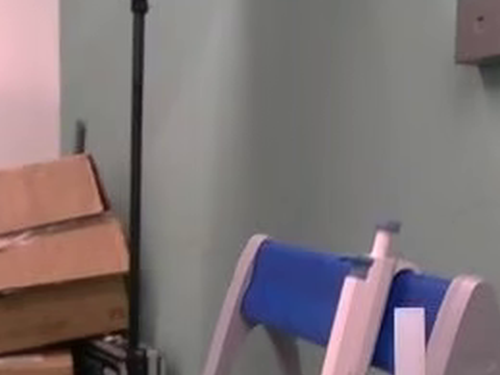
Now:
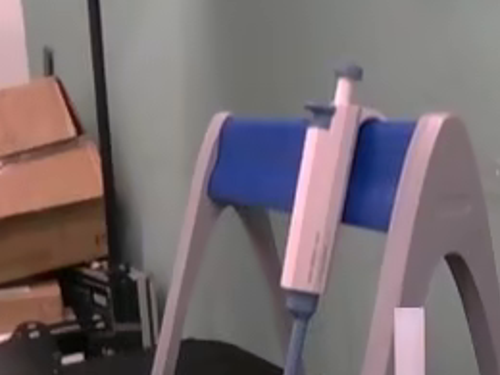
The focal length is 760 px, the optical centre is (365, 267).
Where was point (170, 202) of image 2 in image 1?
[188, 285]
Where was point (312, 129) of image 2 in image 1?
[350, 279]
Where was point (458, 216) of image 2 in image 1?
[483, 373]
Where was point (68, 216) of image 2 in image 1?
[88, 289]
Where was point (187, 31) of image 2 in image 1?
[220, 125]
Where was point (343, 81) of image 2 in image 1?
[381, 234]
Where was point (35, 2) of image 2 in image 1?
[74, 79]
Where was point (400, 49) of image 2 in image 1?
[427, 167]
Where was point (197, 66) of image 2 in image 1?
[227, 158]
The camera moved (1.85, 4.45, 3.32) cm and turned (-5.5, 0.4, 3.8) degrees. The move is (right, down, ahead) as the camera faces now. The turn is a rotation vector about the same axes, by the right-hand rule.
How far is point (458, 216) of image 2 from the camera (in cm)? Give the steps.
In image 1: (483, 373)
Lens distortion: small
Corrected for the turn = (483, 373) rotated by (5.5, -0.4, -3.8) degrees = (481, 292)
Parallax in y = 292 − 216 = 76 px
Pixels from centre = 292 − 267 = 25 px
Depth = (focal length × move down − pixels from centre × move ahead) ÷ parallax = (760 × 4.45 − 25 × 3.32) ÷ 76 = (3382 − 83) ÷ 76 = 3299 ÷ 76 = 43.4 cm
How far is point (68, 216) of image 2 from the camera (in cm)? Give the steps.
In image 1: (88, 289)
Lens distortion: small
Corrected for the turn = (88, 289) rotated by (5.5, -0.4, -3.8) degrees = (81, 235)
Parallax in y = 235 − 216 = 19 px
Pixels from centre = 235 − 267 = -32 px
Depth = (focal length × move down − pixels from centre × move ahead) ÷ parallax = (760 × 4.45 − (-32) × 3.32) ÷ 19 = (3382 − (-106.24)) ÷ 19 = 3488.24 ÷ 19 = 183.6 cm
